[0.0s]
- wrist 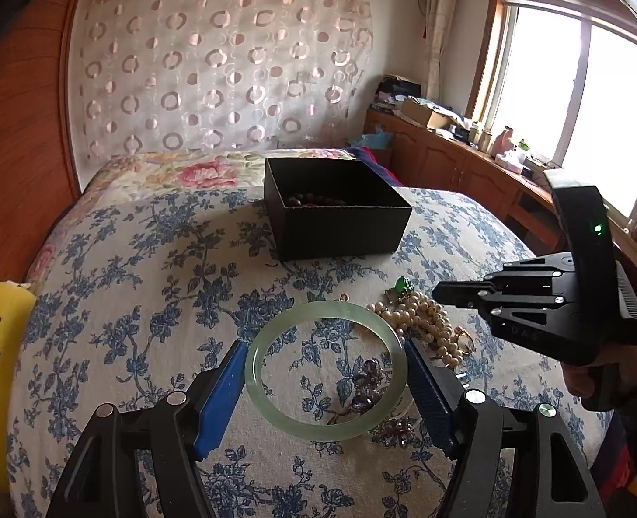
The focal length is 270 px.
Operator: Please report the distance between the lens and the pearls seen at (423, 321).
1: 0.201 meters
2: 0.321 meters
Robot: 1: 0.201 meters
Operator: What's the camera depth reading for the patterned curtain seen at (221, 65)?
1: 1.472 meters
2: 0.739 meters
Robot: 1: 1.472 meters
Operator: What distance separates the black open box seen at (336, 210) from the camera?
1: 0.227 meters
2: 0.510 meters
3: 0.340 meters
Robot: 1: 0.227 meters
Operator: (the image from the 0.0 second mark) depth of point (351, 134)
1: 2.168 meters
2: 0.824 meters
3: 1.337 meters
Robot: 1: 2.168 meters
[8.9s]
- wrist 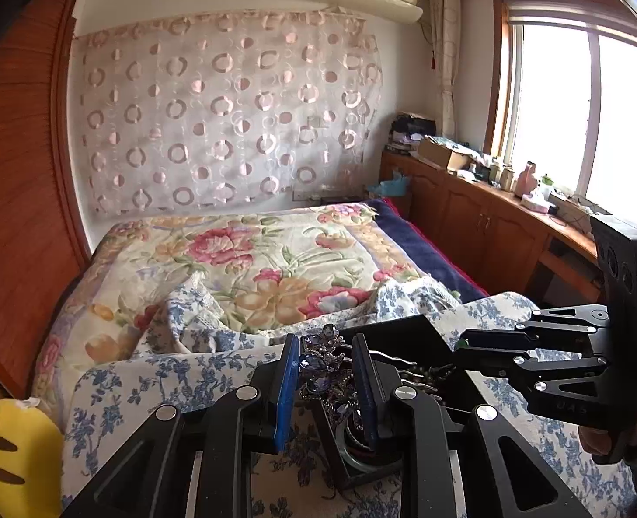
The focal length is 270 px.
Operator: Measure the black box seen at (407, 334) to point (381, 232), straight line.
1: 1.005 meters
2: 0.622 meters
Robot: 1: 1.005 meters
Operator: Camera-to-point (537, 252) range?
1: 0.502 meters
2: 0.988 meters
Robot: 2: 0.988 meters
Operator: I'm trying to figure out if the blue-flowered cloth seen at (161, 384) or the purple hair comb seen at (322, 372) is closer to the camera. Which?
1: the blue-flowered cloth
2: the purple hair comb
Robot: 2: the purple hair comb
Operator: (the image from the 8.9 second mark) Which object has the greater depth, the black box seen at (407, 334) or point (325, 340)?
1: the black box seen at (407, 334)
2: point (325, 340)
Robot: 1: the black box seen at (407, 334)
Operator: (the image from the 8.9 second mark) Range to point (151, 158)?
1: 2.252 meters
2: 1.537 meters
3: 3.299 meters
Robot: 2: 1.537 meters
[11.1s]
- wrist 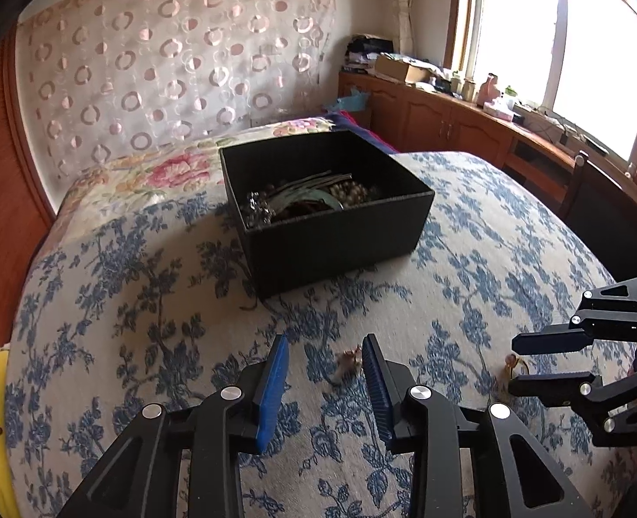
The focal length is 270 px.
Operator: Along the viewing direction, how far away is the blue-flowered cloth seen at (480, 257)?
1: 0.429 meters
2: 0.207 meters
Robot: 2: 0.207 meters
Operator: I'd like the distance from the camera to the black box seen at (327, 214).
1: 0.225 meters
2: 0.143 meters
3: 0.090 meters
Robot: 2: 0.143 meters
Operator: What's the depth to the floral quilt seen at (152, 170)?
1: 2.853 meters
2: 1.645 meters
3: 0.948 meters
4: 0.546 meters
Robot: 3: 0.948 meters
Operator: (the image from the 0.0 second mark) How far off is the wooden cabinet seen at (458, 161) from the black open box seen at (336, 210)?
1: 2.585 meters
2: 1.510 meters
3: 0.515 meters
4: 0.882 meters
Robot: 2: 1.510 meters
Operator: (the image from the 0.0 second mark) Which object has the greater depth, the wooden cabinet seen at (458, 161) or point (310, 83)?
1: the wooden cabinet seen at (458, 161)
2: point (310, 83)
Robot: 2: point (310, 83)
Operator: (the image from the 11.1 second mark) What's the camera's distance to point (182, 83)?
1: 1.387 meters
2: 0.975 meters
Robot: 1: 1.387 meters
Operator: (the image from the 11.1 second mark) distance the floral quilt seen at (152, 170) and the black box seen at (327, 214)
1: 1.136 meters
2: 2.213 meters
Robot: 1: 1.136 meters
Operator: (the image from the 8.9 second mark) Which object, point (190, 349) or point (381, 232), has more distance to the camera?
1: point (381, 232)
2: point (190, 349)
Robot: 1: point (381, 232)
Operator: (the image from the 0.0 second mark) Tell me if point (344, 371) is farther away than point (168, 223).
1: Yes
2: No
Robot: 2: No
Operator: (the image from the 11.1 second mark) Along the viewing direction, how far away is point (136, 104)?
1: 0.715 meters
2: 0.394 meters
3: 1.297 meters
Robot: 3: 1.297 meters
